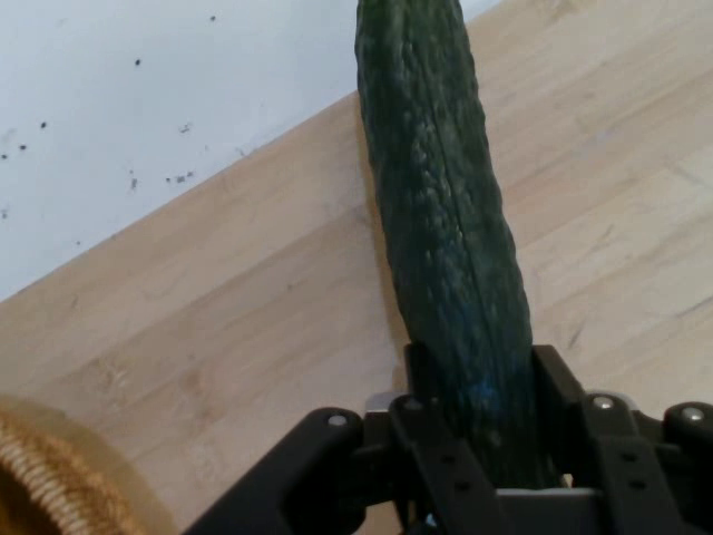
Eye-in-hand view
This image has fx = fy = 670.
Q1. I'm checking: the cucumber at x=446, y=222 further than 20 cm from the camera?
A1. no

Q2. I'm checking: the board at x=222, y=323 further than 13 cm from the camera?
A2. yes

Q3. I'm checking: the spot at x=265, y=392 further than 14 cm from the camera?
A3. yes

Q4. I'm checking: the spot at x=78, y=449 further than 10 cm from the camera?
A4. yes

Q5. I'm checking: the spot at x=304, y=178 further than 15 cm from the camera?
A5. yes

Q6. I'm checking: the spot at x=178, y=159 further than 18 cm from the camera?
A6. yes

